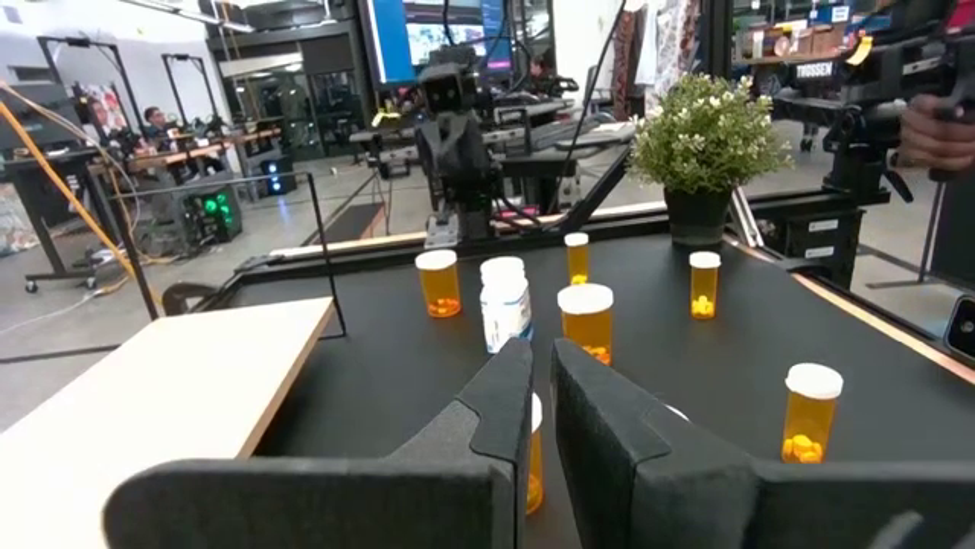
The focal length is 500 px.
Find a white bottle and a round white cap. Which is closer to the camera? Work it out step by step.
White bottle: pixel (506, 298), depth ≈ 44.4 cm
Round white cap: pixel (814, 380), depth ≈ 27.8 cm
Comparison: 27.8 < 44.4
Closer to the camera: round white cap
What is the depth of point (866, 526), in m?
0.035
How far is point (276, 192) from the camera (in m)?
5.147
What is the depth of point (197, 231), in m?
4.390
